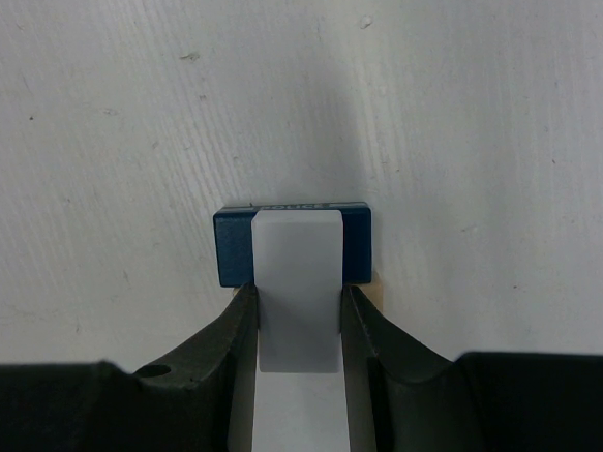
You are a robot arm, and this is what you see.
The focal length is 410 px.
From the camera's viewpoint, the closer of the spot at (317, 433) and the spot at (297, 239) is the spot at (297, 239).
From where the picture was taken, the spot at (585, 184) is about 15.3 centimeters away.
The spot at (38, 20) and the spot at (330, 446) differ in depth, and the closer of them is the spot at (38, 20).
Between the spot at (134, 351) and the spot at (12, 22), the nearer to the camera turns out to be the spot at (12, 22).
The Euclidean distance from the spot at (134, 351) to the spot at (317, 433) measures 9.3 centimeters.
As the crow flies, the spot at (12, 22) to the spot at (585, 184) is 22.0 centimeters.
